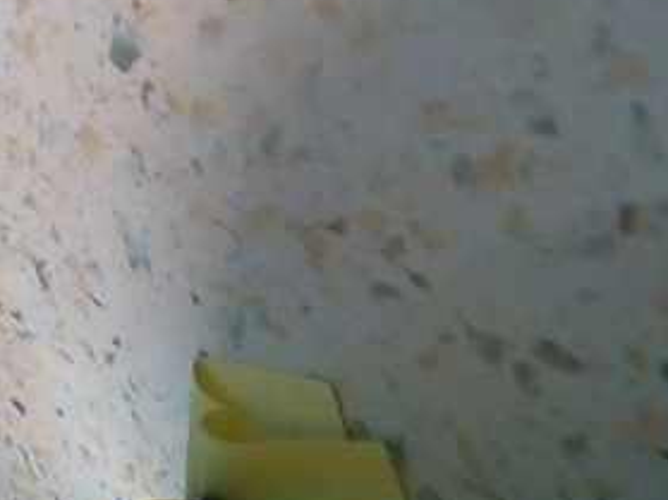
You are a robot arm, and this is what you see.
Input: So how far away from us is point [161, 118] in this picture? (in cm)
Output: 8 cm.
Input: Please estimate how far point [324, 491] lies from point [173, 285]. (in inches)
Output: 1 in.
